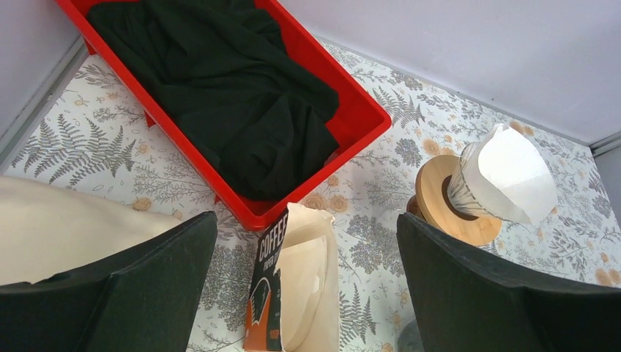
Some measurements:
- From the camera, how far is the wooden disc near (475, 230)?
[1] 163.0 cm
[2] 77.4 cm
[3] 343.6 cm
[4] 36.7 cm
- 4
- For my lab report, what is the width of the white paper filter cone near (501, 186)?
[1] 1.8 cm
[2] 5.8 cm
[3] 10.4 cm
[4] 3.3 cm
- 3
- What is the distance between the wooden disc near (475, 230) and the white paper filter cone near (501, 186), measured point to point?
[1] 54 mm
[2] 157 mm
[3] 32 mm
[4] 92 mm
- 4
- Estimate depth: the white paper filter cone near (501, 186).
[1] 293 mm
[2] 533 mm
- 1
